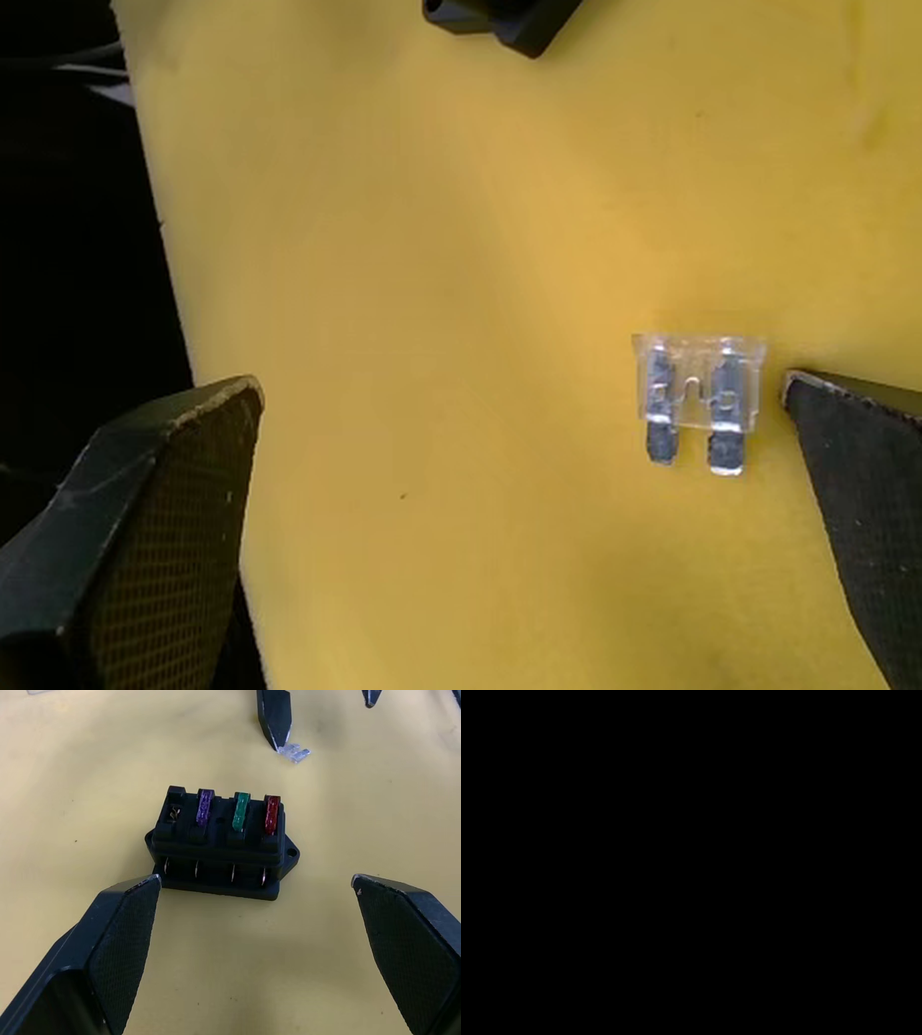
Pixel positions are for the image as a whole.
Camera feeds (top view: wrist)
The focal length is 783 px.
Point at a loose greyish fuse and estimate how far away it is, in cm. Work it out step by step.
Location: (695, 396)
Edges: (639, 402), (758, 407)
Size in pixels = √((758 − 639)² + (407 − 402)²) = 119 px
Actual size ≈ 1.6 cm
Distance = focal length × actual size ÷ size in pixels = 783 × 1.6 ÷ 119 = 10.5 cm
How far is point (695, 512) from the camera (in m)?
0.107
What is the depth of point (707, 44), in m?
0.112
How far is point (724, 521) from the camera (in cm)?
10.4
